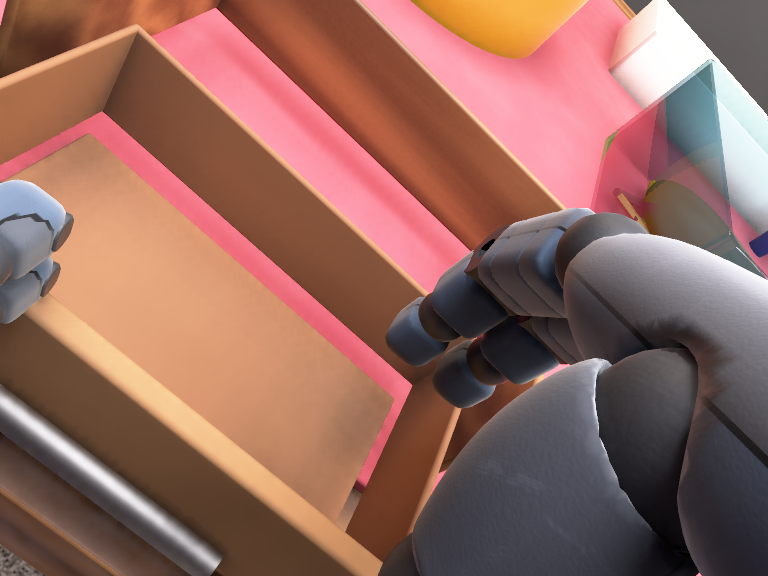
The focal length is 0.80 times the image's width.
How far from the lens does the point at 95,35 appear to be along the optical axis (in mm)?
244

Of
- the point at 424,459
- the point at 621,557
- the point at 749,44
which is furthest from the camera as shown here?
the point at 749,44

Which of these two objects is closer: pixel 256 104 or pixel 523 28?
pixel 256 104

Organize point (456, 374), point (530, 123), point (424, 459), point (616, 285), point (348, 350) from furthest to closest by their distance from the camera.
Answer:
point (530, 123) → point (348, 350) → point (424, 459) → point (456, 374) → point (616, 285)

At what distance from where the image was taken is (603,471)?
6.7 cm

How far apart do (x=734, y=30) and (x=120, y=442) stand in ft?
5.92

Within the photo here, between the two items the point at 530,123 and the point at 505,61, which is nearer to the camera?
the point at 530,123

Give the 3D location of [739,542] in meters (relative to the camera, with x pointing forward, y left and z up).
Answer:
(0.053, -0.030, -0.022)

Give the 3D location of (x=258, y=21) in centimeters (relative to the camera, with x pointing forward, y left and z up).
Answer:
(32.4, 6.5, 13.9)

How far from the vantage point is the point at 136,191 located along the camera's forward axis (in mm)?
264

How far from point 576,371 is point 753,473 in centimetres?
2.5

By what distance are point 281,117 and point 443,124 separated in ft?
0.31

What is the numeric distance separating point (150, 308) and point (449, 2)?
413 millimetres

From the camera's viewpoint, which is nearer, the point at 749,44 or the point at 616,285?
the point at 616,285

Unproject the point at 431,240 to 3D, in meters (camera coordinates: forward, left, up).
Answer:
(0.382, -0.029, 0.029)

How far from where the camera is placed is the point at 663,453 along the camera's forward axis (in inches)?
2.53

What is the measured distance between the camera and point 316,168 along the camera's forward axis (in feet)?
1.15

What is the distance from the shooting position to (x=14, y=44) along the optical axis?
204 mm

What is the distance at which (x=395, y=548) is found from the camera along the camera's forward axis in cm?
9.1

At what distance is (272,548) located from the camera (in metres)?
0.17

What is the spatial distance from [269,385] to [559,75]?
55.1 centimetres

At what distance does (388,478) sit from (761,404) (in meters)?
0.18

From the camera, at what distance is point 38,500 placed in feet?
0.66
